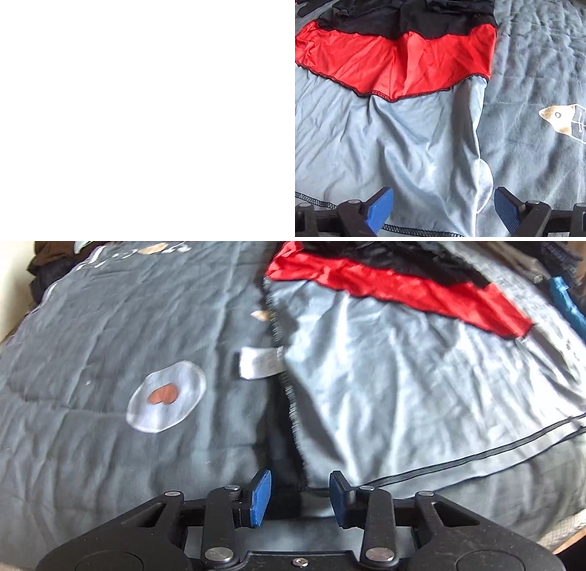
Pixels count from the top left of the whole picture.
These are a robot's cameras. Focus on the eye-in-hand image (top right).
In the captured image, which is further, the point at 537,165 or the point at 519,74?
the point at 519,74

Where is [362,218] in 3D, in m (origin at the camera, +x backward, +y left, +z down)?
(-0.074, 0.030, 0.037)

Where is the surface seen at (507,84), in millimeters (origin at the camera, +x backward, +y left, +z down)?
(-282, -87, -45)

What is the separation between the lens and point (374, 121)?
9.93 inches

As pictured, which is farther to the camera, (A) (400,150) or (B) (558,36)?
(B) (558,36)

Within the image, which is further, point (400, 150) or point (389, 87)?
point (389, 87)

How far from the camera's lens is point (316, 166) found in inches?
8.80

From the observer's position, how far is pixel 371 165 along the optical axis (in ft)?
0.730

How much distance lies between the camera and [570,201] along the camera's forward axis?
0.584ft

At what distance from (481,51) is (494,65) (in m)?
0.032

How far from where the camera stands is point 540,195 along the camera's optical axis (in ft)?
0.621

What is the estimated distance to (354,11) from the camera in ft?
1.491

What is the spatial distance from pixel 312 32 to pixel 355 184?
1.418ft

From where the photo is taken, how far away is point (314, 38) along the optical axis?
17.36 inches

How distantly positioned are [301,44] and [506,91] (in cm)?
46.1

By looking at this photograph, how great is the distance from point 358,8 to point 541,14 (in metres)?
0.408

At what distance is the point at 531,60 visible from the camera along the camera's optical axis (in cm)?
30.8
